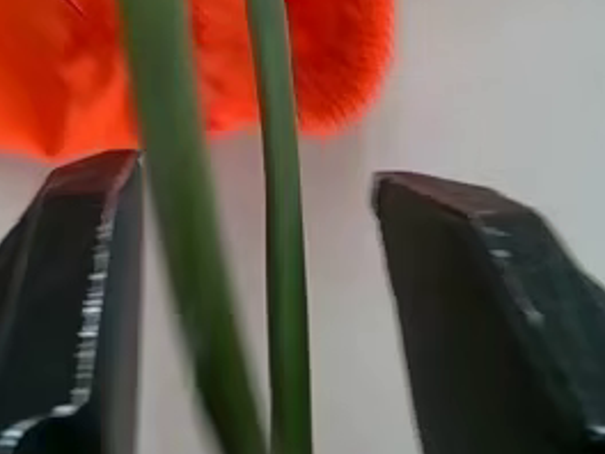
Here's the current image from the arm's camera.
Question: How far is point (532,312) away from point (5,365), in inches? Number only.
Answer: 1.5

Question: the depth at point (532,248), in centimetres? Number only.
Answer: 7.6

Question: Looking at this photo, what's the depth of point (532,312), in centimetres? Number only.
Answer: 7.0

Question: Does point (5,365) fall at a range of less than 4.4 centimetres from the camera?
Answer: No.

